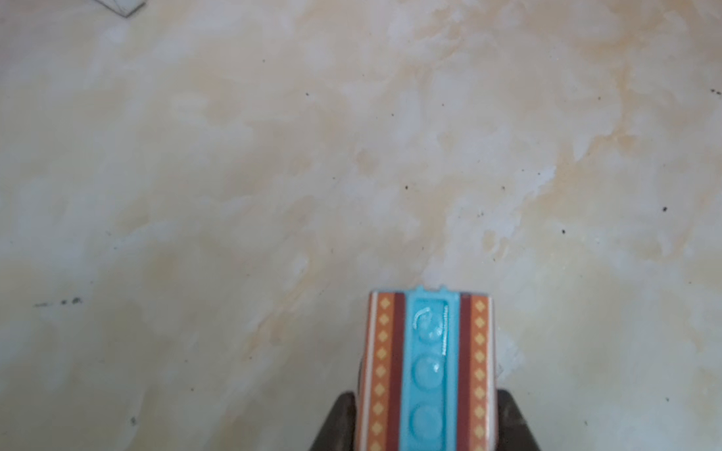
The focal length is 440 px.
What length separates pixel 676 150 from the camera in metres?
0.145

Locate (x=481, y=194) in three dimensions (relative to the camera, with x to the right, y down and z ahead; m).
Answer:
(0.042, -0.010, 0.150)

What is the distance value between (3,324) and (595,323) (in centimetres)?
18.0

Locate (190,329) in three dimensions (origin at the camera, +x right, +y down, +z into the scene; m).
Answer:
(-0.050, 0.028, 0.148)

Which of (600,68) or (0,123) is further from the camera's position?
(0,123)

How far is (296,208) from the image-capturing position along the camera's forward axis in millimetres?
158

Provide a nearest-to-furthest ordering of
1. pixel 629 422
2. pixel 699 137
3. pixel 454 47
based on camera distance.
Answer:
pixel 629 422 → pixel 699 137 → pixel 454 47

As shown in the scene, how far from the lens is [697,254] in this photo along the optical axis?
131 mm

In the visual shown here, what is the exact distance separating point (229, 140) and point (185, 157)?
0.016m

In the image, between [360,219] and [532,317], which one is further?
[360,219]

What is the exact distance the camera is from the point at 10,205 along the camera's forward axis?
17.5 centimetres

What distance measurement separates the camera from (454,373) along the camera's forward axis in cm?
8.3

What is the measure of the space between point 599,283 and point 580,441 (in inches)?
1.64

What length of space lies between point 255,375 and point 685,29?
20.7cm

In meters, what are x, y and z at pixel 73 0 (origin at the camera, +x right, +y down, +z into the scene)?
(-0.134, -0.101, 0.218)

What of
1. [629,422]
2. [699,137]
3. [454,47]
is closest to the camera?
[629,422]

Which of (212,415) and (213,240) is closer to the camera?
(212,415)

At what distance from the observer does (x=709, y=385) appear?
11.8cm

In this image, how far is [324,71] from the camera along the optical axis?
0.594 feet

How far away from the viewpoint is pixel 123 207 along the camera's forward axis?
0.168 metres

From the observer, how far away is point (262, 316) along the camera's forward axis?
0.146 meters

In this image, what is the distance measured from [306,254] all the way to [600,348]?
0.308 feet

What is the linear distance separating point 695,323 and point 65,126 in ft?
0.760
